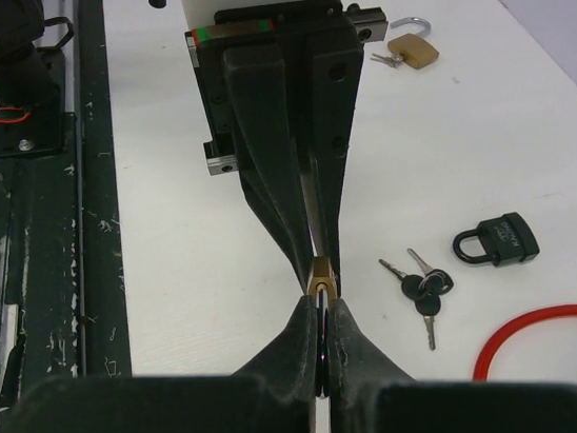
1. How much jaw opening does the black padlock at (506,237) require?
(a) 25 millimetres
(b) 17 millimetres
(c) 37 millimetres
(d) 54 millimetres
d
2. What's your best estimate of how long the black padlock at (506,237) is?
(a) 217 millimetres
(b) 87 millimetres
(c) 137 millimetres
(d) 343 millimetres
b
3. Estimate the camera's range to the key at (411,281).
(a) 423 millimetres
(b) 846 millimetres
a
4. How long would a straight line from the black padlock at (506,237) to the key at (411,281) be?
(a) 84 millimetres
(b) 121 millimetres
b
